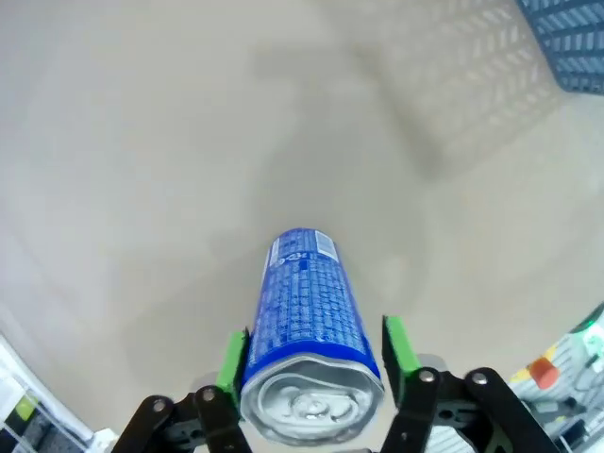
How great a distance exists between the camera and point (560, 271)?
0.807 ft

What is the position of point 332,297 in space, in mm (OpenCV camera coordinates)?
(12, 26, 132)

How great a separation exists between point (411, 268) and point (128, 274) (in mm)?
209

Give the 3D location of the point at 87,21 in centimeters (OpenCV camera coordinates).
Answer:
(-14.8, -14.6, 17.1)

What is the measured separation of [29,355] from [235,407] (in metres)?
0.32

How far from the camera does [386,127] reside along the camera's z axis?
0.675 feet

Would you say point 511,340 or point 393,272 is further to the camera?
point 511,340

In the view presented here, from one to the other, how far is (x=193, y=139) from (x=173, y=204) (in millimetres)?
46

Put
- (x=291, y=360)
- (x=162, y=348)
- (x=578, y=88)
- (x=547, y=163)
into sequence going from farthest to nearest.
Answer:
(x=162, y=348) → (x=547, y=163) → (x=578, y=88) → (x=291, y=360)

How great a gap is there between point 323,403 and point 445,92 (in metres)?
0.20

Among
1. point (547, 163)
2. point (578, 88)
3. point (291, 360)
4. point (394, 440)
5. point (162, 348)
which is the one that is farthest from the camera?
point (162, 348)

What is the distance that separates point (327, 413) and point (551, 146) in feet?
0.82

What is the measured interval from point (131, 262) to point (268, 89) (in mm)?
155

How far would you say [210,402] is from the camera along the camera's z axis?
88 millimetres

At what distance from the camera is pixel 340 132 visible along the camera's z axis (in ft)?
0.68

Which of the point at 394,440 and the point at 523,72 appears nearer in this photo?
the point at 394,440

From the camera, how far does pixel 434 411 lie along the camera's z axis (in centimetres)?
7.7

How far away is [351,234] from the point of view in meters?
0.23

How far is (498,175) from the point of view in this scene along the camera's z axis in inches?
8.55

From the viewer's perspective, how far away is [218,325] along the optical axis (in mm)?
248

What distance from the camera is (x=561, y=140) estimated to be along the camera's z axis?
20.9cm

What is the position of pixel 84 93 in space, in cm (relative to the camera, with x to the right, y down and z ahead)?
(-14.9, -9.5, 18.9)

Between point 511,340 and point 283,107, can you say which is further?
point 511,340
